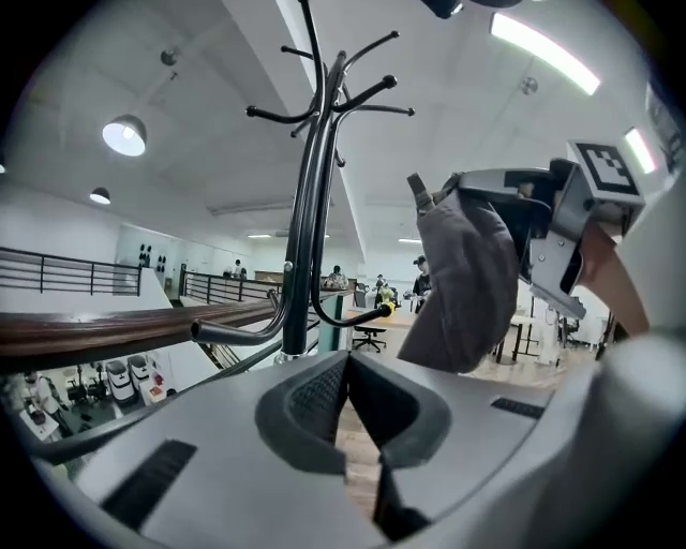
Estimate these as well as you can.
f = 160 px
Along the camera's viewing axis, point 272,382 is 6 centimeters out.
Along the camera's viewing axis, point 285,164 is 295 centimeters out.
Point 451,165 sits 252 centimeters from the camera.
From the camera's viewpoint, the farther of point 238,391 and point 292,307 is point 292,307.
